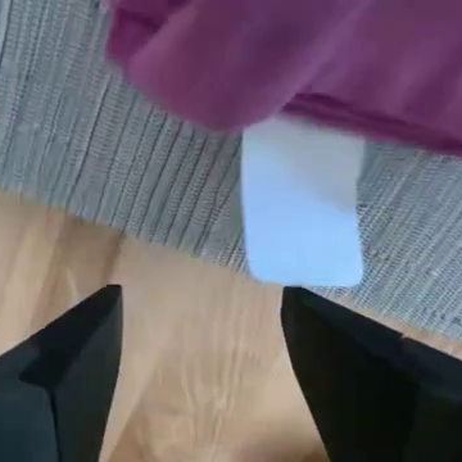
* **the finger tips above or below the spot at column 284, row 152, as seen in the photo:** Below
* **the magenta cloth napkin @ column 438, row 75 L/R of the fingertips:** Right
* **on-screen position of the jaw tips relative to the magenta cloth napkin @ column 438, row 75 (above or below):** Below
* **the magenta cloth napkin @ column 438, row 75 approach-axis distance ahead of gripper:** 13 millimeters
